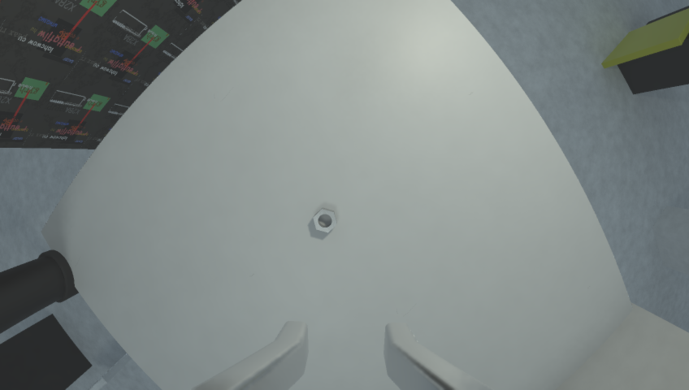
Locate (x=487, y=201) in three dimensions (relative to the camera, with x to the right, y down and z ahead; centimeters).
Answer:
(18.7, 0.8, 40.6)

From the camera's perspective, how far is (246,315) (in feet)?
1.37

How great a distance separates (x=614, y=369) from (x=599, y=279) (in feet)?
0.56

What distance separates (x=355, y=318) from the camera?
41.9 centimetres

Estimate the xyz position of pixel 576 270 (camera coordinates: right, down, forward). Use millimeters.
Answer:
(362, 119, 420)

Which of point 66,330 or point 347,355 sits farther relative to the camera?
point 66,330

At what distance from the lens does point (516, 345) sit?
429mm

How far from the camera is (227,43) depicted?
0.38 metres

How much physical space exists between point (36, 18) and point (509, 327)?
2.793 feet

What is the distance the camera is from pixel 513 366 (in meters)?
0.43

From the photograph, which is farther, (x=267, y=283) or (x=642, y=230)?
(x=642, y=230)

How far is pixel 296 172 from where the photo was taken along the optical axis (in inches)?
15.71

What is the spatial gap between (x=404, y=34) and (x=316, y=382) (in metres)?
0.49

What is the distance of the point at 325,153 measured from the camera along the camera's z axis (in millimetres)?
397

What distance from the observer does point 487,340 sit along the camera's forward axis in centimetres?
42.7

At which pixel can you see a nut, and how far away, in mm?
(321, 226), 394 mm

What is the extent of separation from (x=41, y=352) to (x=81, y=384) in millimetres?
478

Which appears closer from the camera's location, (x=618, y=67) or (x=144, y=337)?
(x=144, y=337)
